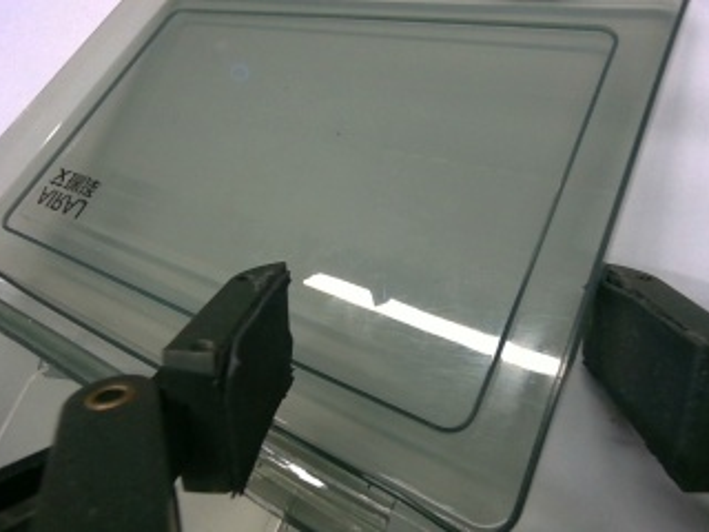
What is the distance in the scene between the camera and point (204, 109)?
0.176 meters

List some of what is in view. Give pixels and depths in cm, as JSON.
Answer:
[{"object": "lid", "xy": [351, 167], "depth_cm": 14.1}]

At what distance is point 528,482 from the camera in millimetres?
94

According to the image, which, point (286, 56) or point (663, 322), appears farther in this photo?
point (286, 56)

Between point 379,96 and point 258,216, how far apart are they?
5.2cm

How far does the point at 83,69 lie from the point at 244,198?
13.0cm

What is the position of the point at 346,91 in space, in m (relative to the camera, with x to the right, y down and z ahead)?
(-0.002, -0.055, 0.152)

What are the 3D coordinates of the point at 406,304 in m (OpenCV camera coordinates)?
(0.013, 0.010, 0.118)

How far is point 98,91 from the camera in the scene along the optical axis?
0.688 feet

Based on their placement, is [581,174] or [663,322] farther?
[581,174]

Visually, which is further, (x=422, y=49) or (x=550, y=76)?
(x=422, y=49)

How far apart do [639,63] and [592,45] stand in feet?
0.043

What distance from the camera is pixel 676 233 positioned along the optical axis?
100 mm

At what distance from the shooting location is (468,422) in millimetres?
102

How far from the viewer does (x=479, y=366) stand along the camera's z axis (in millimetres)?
105

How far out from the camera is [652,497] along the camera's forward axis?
88mm

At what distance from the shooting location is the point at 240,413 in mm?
69

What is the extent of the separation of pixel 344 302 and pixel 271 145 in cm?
6.2
